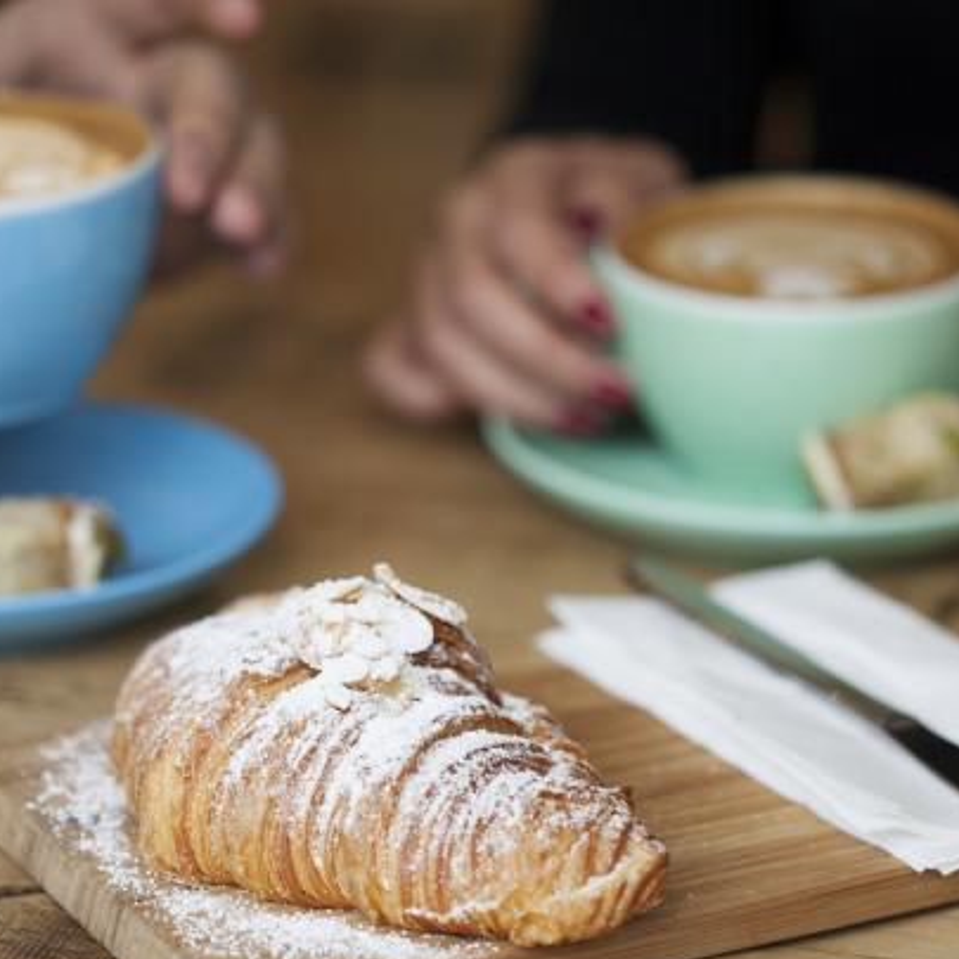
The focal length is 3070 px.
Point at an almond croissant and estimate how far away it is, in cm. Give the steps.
Pixel: (372, 770)
Opposite edges: (126, 680), (661, 874)
Size in pixels = √((661 - 126)² + (874 - 680)²) = 569 px
True size ≈ 12.0 cm
Distance = focal length × true size / size in pixels = 3070 × 12.0 / 569 = 64.7 cm
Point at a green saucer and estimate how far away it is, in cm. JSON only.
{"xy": [794, 519], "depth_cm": 82.9}
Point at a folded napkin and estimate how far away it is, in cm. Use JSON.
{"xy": [848, 742], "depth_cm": 71.2}
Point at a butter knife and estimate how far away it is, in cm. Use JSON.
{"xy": [903, 728], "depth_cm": 71.0}
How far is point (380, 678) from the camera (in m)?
0.66
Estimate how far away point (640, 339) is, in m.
0.88
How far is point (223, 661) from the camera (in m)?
0.68
